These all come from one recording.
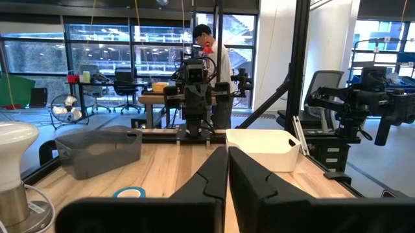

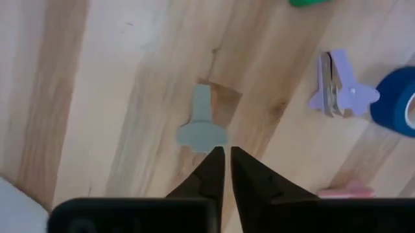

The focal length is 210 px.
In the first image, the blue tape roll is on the left.
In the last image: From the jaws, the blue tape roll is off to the right as seen in the photo.
